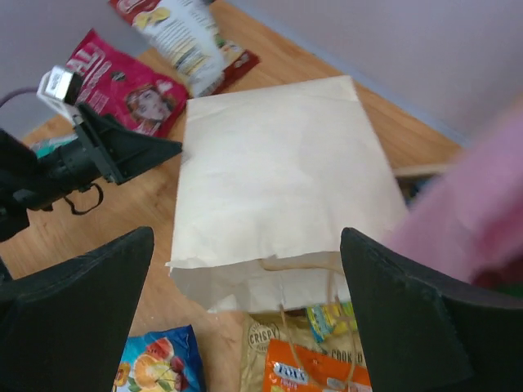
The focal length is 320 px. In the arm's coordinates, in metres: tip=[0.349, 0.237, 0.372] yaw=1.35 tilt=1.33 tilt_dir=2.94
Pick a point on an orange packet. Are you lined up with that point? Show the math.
Orange packet: at (283, 375)
Going straight down, the gripper lands at: (272, 311)
Error right in the image ≈ 0.013 m
Error up in the image ≈ -0.075 m
Image right, in the arm's axes = (cos(yaw), sin(yaw)) = (cos(1.35), sin(1.35)) = (0.219, 0.976)
Image up, in the arm's axes = (-sin(yaw), cos(yaw)) = (-0.976, 0.219)
Move = error right · image right + error up · image up = 0.013 · (0.219, 0.976) + (-0.075) · (-0.976, 0.219) = (0.076, -0.004) m
New position = tip + move = (0.349, 0.237) + (0.076, -0.004) = (0.425, 0.233) m
Length of the move = √(0.076² + (-0.004)²) = 0.076 m
Lined up (within 0.02 m)? 0.076 ≥ 0.02, so no
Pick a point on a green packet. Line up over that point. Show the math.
Green packet: at (322, 316)
Going straight down, the gripper lands at: (272, 311)
Error right in the image ≈ 0.064 m
Error up in the image ≈ -0.007 m
Image right, in the arm's axes = (cos(yaw), sin(yaw)) = (cos(1.35), sin(1.35)) = (0.219, 0.976)
Image up, in the arm's axes = (-sin(yaw), cos(yaw)) = (-0.976, 0.219)
Move = error right · image right + error up · image up = 0.064 · (0.219, 0.976) + (-0.007) · (-0.976, 0.219) = (0.021, 0.061) m
New position = tip + move = (0.349, 0.237) + (0.021, 0.061) = (0.370, 0.298) m
Length of the move = √(0.021² + 0.061²) = 0.065 m
Already lined up (within 0.02 m)? 0.065 ≥ 0.02, so no
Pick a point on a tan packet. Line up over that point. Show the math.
Tan packet: at (262, 327)
Going straight down, the gripper lands at: (272, 311)
Error right in the image ≈ -0.014 m
Error up in the image ≈ -0.018 m
Image right, in the arm's axes = (cos(yaw), sin(yaw)) = (cos(1.35), sin(1.35)) = (0.219, 0.976)
Image up, in the arm's axes = (-sin(yaw), cos(yaw)) = (-0.976, 0.219)
Move = error right · image right + error up · image up = -0.014 · (0.219, 0.976) + (-0.018) · (-0.976, 0.219) = (0.015, -0.018) m
New position = tip + move = (0.349, 0.237) + (0.015, -0.018) = (0.364, 0.219) m
Length of the move = √(0.015² + (-0.018)²) = 0.023 m
Already lined up (within 0.02 m)? 0.023 ≥ 0.02, so no
